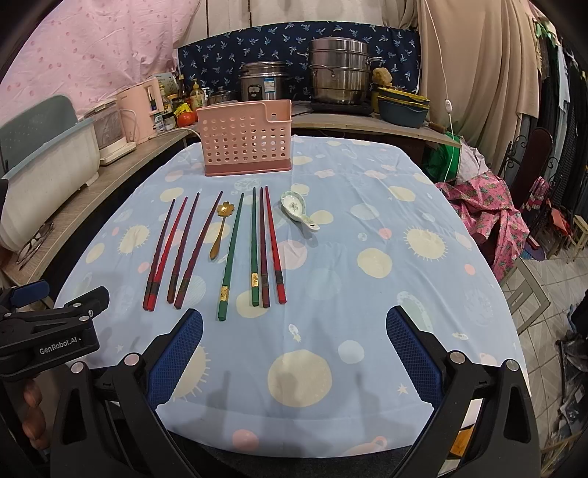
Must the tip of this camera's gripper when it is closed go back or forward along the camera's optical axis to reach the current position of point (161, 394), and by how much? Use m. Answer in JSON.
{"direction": "back", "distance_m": 0.068}

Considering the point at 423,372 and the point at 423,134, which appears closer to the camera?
the point at 423,372

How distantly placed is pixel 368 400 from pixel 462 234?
1.011 feet

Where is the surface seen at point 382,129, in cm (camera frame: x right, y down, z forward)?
(31.4, -42.6, 70.7)

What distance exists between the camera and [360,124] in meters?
0.72

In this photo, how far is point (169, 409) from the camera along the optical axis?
0.446ft

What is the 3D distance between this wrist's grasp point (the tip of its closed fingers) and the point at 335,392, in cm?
9.1

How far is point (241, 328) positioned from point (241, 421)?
3.58 inches

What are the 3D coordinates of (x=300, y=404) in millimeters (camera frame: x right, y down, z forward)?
(4, 124, 149)

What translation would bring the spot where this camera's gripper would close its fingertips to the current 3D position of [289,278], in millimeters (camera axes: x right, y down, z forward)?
(-8, -2, 123)

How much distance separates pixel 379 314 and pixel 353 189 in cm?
24.8

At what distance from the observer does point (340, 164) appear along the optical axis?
0.47m

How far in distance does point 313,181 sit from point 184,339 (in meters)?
0.37

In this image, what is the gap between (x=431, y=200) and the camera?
376 millimetres

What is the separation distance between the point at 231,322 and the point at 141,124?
84.6 centimetres

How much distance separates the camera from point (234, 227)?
313mm

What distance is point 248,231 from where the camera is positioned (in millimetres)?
310

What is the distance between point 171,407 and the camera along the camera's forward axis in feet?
0.45

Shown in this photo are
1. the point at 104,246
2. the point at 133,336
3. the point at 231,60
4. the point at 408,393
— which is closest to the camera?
the point at 408,393

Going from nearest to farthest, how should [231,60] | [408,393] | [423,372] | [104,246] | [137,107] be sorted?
1. [423,372]
2. [408,393]
3. [104,246]
4. [137,107]
5. [231,60]

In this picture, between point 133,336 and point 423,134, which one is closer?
point 133,336

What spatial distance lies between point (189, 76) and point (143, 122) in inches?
29.10

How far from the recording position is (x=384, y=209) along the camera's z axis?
13.58 inches

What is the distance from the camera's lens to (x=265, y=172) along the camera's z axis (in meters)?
0.45

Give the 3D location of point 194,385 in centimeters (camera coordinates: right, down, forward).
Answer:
(-8.8, 12.0, 15.7)

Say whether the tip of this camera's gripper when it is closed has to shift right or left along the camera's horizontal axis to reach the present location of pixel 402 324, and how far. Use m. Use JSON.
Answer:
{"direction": "right", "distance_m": 0.049}

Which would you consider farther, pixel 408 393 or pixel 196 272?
pixel 196 272
